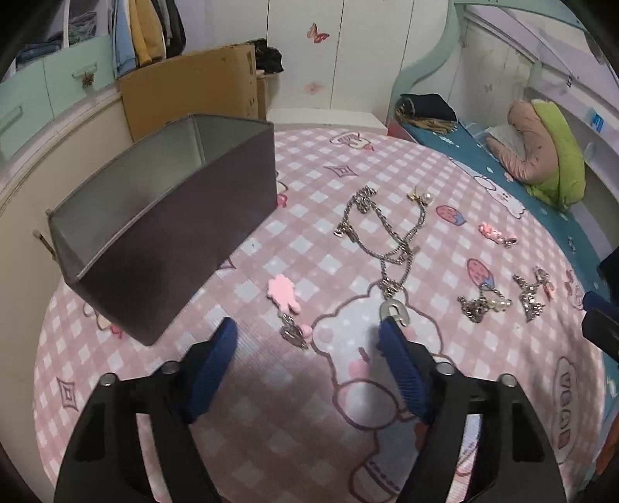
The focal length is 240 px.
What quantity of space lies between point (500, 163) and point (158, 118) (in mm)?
1691

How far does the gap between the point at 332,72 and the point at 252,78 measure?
658mm

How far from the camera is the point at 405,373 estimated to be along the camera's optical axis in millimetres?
79

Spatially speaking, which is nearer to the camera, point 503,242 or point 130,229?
point 130,229

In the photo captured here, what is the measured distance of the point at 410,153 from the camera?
0.856 feet

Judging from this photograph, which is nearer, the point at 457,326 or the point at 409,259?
the point at 457,326

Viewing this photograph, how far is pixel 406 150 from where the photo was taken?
0.868 feet

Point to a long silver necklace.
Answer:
(387, 240)

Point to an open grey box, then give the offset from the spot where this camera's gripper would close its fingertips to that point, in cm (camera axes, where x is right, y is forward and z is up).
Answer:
[166, 217], offset (-6.4, -3.9, 5.4)

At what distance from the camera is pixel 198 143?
0.176m

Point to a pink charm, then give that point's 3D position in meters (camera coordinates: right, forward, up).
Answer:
(284,296), at (-0.014, 0.130, -0.020)

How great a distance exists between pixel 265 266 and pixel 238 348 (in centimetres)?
5.5

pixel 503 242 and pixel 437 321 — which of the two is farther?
pixel 503 242

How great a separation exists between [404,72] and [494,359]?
1.573 metres

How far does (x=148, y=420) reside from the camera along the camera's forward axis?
83 mm

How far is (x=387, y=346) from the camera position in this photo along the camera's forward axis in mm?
103

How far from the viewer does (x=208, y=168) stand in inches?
4.02

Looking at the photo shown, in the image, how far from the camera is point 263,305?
0.433 feet

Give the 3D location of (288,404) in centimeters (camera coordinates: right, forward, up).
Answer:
(-1.1, 10.0, -6.9)

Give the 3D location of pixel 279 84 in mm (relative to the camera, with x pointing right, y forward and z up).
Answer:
(-187, 1117, 1021)

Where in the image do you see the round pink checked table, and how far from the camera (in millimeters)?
(445, 186), 221 millimeters
